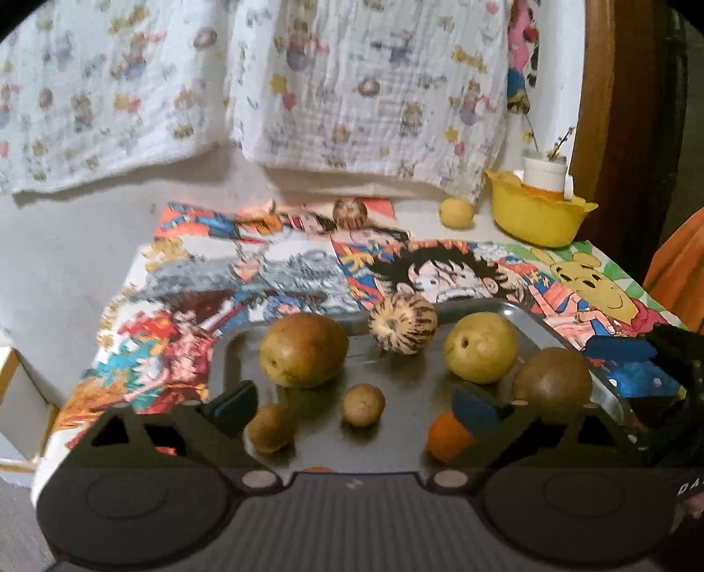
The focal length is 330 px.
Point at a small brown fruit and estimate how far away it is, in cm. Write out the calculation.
Pixel: (362, 404)
Edges: (341, 398), (382, 413)
Size in pixels = sqrt((382 - 341)^2 + (413 - 398)^2) = 44 px
Physical size ≈ 2.6 cm
Distance = focal length * physical size / size in pixels = 330 * 2.6 / 44 = 19.5 cm
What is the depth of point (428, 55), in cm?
40.8
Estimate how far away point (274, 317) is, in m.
0.281
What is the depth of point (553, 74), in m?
0.472
